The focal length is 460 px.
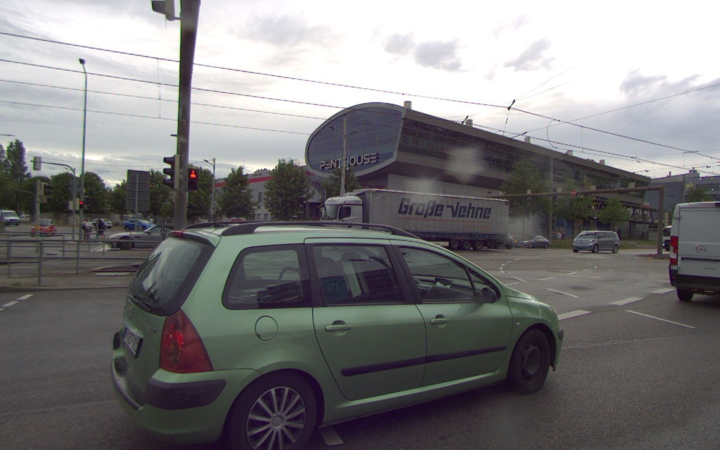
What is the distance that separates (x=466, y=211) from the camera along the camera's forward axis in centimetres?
3668

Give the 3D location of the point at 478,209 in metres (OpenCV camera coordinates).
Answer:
(9.42, -1.22, 37.15)

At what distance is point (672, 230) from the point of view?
34.0 feet

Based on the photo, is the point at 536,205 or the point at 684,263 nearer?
the point at 684,263

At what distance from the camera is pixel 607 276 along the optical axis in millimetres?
15941

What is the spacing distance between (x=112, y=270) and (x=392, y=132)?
58095 millimetres

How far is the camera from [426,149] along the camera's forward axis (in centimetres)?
6256

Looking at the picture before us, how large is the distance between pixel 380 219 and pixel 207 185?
4535cm

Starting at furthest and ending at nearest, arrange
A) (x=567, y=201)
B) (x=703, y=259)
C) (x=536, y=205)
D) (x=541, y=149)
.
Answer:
(x=541, y=149) > (x=567, y=201) > (x=536, y=205) > (x=703, y=259)

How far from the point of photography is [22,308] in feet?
23.8

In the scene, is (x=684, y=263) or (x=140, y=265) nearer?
(x=140, y=265)

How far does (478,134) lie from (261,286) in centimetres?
6890

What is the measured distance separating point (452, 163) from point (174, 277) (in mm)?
65257

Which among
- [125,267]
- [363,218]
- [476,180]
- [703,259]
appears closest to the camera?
[125,267]

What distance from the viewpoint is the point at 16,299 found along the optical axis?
313 inches

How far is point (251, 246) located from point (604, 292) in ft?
36.4

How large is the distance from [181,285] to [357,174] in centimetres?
6270

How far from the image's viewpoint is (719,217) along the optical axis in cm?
981

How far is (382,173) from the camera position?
210 ft

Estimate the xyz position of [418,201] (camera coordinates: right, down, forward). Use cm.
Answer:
(426, -168, 3381)

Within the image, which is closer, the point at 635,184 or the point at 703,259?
the point at 703,259

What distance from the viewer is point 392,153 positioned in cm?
5882

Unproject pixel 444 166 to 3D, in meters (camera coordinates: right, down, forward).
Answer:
(11.82, -8.00, 65.53)
